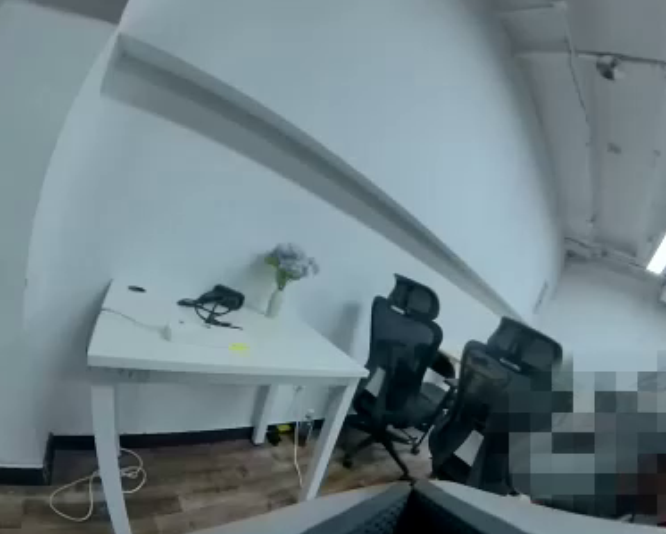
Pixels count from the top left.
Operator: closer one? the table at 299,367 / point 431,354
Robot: the table at 299,367
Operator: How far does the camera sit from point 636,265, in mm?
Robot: 2797 mm
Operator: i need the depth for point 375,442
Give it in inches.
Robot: 60.9 in
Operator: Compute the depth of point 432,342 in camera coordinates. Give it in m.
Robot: 1.225 m
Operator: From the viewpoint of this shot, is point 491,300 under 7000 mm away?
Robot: yes
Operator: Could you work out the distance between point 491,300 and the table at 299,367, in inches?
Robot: 111.3 in
